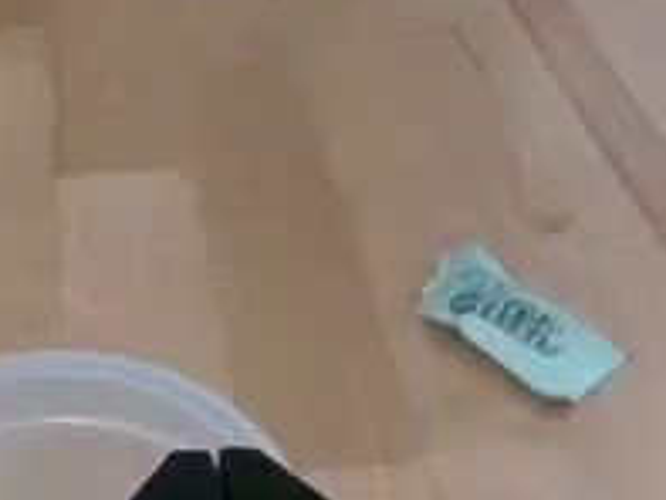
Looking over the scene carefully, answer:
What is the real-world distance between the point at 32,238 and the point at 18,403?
0.384ft

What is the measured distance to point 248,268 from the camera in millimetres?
346

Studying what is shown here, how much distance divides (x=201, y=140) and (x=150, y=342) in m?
0.100

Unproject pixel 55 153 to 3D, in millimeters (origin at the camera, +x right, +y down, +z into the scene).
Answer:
(-98, -34, 379)

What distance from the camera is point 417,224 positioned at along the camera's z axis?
0.369 meters

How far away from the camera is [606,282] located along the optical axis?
1.172ft

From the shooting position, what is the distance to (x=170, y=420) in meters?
0.238

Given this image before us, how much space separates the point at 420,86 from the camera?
0.429 metres

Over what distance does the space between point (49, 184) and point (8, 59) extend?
82 millimetres

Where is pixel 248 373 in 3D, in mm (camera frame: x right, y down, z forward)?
(-25, 35, 313)

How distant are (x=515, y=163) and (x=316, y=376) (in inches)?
4.90

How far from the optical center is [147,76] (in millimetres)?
420

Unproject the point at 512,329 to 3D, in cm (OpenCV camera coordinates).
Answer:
(4.9, 2.3, 33.2)

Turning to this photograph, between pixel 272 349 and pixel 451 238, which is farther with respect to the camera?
pixel 451 238

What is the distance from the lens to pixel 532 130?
1.357 ft

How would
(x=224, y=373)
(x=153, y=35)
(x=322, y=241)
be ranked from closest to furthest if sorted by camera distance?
(x=224, y=373) < (x=322, y=241) < (x=153, y=35)

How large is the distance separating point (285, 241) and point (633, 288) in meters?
0.105

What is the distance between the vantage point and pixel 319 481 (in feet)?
0.947

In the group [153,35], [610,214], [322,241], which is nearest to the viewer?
[322,241]

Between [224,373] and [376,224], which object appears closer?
[224,373]

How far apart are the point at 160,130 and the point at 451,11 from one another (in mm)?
141

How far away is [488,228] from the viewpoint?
371mm
